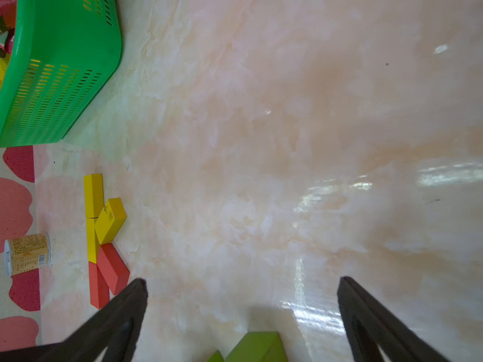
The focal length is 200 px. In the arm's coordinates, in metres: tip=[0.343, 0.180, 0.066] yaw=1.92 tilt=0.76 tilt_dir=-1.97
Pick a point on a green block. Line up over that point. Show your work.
Green block: at (258, 344)
Spot straight below the gripper: (287, 254)
Offset right in the image: about -0.015 m
Offset up in the image: about -0.057 m
Image right, in the arm's axes = (cos(yaw), sin(yaw)) = (cos(1.92), sin(1.92)) = (-0.342, 0.940)
Image up, in the arm's axes = (-sin(yaw), cos(yaw)) = (-0.940, -0.342)
Move = offset right * image right + offset up * image up = -0.015 * (-0.342, 0.940) + (-0.057) * (-0.940, -0.342) = (0.059, 0.005) m
Goal = tip + move = (0.343, 0.180) + (0.059, 0.005) = (0.402, 0.185) m
Distance to move = sqrt(0.059^2 + 0.005^2) = 0.059 m
Already lined up (within 0.02 m)? 0.059 >= 0.02, so no
